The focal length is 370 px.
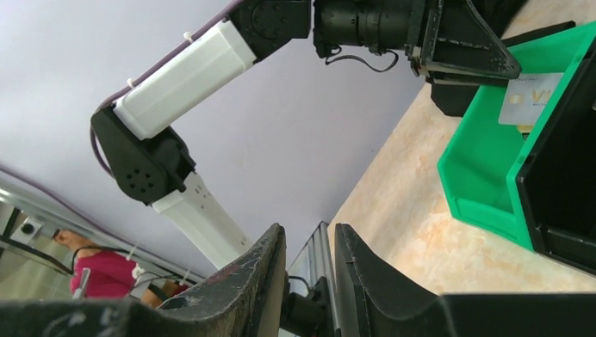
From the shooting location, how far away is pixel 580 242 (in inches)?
9.02

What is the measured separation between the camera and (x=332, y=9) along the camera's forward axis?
0.384m

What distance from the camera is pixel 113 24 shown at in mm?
758

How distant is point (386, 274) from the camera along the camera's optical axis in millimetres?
90

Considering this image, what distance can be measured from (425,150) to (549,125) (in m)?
0.342

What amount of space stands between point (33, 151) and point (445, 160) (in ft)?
2.852

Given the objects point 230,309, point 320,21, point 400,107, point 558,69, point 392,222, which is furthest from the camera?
point 400,107

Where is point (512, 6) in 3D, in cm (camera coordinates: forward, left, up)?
(55.2, -32.8, 24.9)

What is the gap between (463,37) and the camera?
0.333 m

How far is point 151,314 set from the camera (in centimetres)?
3.9

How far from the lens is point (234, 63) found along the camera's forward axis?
1.349ft

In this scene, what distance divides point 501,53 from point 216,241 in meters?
0.415

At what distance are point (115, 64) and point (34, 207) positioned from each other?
1.262 feet

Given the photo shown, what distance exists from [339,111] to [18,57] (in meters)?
0.657

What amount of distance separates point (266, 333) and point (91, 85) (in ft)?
2.771

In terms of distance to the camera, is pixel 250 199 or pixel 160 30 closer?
pixel 160 30

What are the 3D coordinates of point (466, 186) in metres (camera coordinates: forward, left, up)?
(0.379, -0.177, -0.019)

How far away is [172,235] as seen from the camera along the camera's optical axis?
92.0 cm

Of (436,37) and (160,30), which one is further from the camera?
(160,30)

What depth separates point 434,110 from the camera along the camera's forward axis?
25.39 inches

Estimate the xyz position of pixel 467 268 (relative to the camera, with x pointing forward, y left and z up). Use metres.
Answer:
(0.378, -0.179, -0.106)

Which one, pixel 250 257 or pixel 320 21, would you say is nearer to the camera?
pixel 250 257

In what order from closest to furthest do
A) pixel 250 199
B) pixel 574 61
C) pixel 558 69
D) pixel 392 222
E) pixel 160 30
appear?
1. pixel 574 61
2. pixel 558 69
3. pixel 392 222
4. pixel 160 30
5. pixel 250 199
